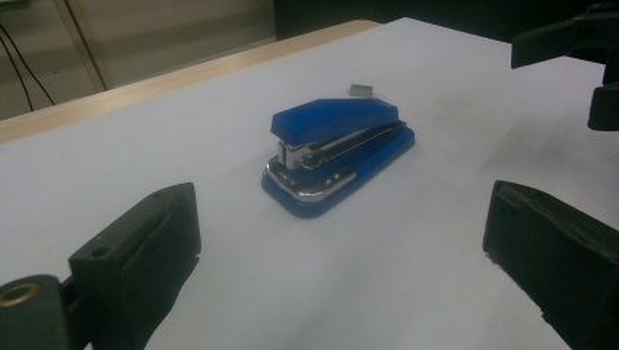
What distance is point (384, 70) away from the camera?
0.39 meters

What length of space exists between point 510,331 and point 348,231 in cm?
9.9

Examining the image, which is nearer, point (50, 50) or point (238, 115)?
point (238, 115)

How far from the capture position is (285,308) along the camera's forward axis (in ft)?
0.55

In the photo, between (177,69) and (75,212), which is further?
(177,69)

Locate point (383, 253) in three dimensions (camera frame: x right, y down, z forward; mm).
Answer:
(45, 47, 193)

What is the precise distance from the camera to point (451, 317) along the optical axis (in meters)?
0.16

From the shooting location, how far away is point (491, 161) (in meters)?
0.26

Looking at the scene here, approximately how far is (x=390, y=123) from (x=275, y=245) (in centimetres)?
13.6

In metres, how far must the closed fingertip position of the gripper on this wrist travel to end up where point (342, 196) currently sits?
0.11

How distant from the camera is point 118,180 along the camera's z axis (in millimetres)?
239

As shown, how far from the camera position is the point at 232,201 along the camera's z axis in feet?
0.73

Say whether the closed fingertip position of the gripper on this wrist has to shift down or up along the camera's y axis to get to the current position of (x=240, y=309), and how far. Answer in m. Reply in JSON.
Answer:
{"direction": "down", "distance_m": 0.063}

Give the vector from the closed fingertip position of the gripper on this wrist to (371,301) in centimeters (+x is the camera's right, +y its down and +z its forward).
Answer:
(2.4, 6.0, 5.7)

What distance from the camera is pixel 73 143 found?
0.895ft

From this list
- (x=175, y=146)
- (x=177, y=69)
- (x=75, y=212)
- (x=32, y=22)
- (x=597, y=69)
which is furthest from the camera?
(x=177, y=69)

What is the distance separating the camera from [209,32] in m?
1.49

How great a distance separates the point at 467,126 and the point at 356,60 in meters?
0.18

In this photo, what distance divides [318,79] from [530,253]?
0.33 meters

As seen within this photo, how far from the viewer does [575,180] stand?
0.807 ft

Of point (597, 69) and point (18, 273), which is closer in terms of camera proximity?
point (18, 273)

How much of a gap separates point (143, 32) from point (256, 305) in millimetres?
1461

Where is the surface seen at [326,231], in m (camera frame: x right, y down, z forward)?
(0.011, 0.036, 0.205)

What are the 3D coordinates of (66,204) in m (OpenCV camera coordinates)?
(-0.170, 0.021, 0.220)

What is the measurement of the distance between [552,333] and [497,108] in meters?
0.24

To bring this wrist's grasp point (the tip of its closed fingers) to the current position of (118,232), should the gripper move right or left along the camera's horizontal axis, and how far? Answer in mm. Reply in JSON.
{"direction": "left", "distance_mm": 49}

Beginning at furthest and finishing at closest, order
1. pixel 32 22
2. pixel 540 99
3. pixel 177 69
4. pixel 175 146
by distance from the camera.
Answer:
pixel 177 69, pixel 32 22, pixel 540 99, pixel 175 146
